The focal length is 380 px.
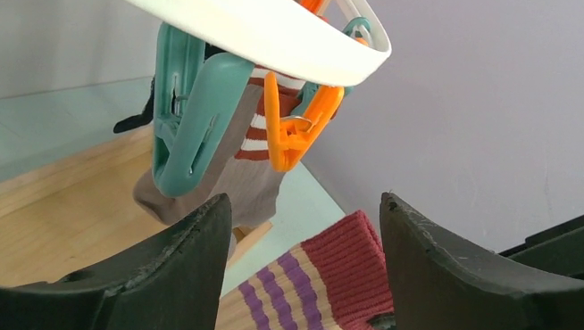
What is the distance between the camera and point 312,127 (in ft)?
0.550

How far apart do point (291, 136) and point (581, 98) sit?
1.792 ft

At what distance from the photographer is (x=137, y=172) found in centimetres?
57.4

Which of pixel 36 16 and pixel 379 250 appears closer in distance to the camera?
pixel 379 250

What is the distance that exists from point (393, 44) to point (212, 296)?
2.070 feet

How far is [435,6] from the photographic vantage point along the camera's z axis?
602 mm

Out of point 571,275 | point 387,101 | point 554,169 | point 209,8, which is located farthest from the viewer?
point 387,101

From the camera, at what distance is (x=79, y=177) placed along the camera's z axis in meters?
0.506

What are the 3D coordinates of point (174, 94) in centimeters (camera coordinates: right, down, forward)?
(-3.5, -2.1, 11.7)

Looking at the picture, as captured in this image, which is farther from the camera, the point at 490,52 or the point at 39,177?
the point at 490,52

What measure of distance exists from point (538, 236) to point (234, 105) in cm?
18.6

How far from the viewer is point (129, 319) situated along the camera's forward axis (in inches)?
2.61

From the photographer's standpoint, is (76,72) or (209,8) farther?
(76,72)

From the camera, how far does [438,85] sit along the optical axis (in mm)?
635

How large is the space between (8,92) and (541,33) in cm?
75.5

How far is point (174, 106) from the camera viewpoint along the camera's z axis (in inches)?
4.66

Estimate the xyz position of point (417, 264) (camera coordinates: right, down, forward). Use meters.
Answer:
(0.032, 0.025, 0.096)

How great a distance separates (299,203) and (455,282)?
63.9 centimetres

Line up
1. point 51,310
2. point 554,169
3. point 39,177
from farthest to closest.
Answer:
1. point 554,169
2. point 39,177
3. point 51,310

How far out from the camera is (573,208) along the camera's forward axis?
22.32 inches

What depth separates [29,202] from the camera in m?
0.467

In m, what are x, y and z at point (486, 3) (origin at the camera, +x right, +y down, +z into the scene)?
(0.293, -0.244, 0.557)

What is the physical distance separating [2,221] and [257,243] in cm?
32.4
